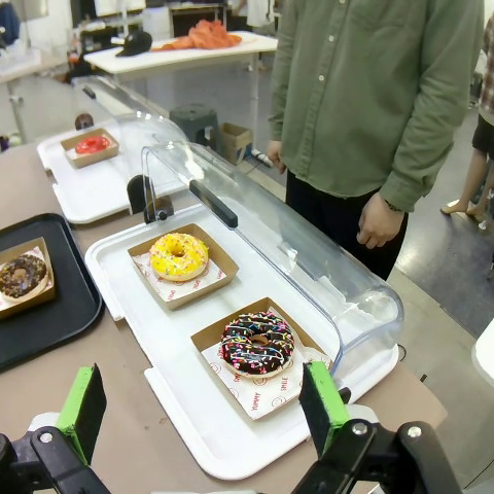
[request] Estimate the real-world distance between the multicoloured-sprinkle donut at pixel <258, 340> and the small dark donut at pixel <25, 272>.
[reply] Around 15.8in, point to point.
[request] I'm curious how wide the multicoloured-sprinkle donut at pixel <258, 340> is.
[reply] Somewhere near 3.6in.
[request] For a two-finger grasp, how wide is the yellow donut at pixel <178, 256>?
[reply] About 3.5in.
